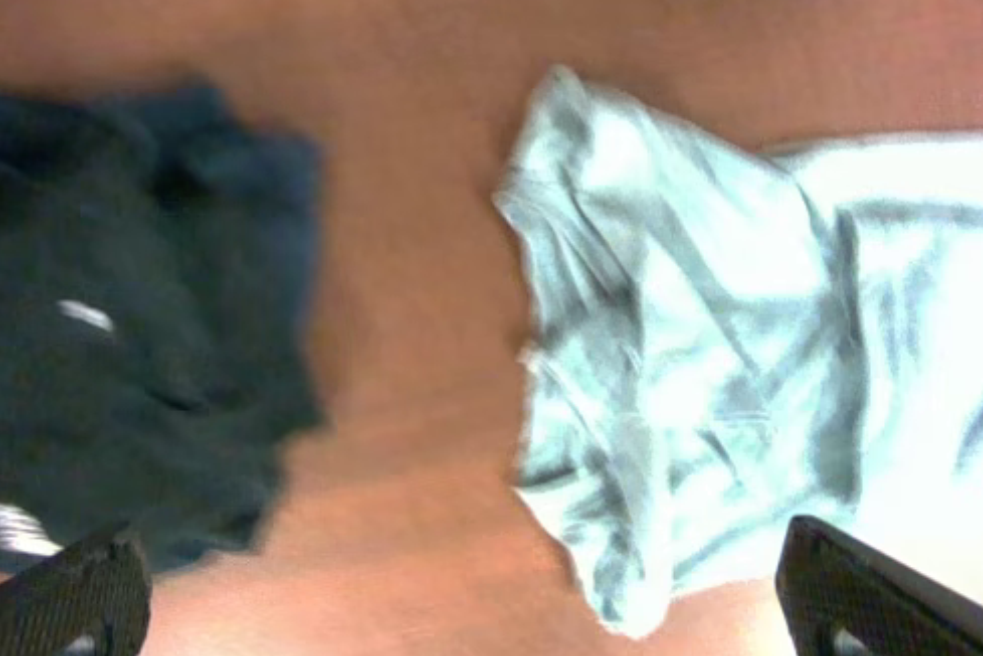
Query: State whether the navy garment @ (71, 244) appears left or right of the gripper.
Result: Left
Query: 9cm forward along the gripper axis — would that still leave it short of the navy garment? Return a boolean.
Result: True
